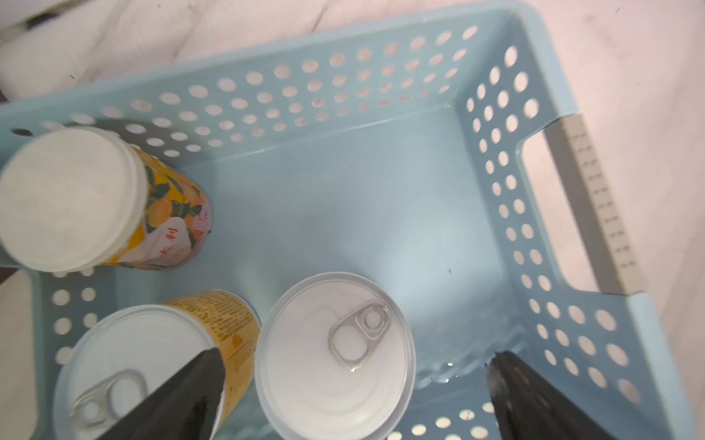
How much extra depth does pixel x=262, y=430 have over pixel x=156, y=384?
It's 0.050 m deeper.
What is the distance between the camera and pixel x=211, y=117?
Maybe 0.165 m.
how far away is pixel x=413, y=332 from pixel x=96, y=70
Around 0.313 m.
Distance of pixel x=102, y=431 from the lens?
Around 0.135 m.
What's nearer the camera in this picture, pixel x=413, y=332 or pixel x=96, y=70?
It's pixel x=413, y=332.
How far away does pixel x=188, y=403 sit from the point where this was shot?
Close to 0.078 m.
